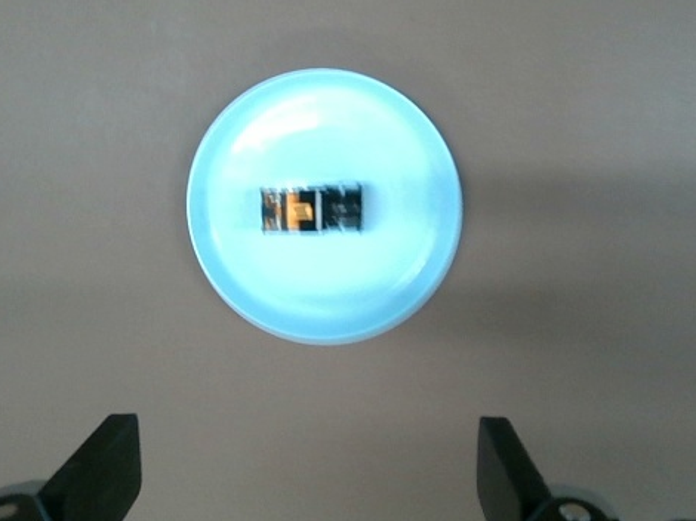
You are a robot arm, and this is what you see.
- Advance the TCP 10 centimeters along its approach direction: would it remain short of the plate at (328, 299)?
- yes
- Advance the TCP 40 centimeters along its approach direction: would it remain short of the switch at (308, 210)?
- no
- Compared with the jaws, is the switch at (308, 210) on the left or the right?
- left
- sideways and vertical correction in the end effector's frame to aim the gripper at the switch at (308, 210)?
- left by 1.4 centimeters, up by 5.7 centimeters
